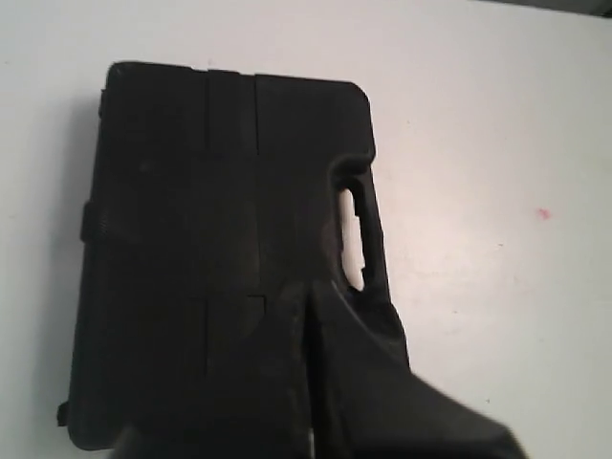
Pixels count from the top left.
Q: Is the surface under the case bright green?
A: No, the surface under the case is white or pale grey.
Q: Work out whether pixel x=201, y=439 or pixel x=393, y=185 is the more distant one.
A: Pixel x=393, y=185
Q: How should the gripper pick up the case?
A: Grip it firmly by the bar beside the cut-out opening on its right side, and lift slowly in case it is heavy or not latched.
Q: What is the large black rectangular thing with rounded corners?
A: It looks like a hard plastic carrying case.
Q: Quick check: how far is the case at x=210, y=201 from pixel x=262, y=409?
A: 0.267 m
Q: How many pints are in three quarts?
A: There are six pints in three quarts.
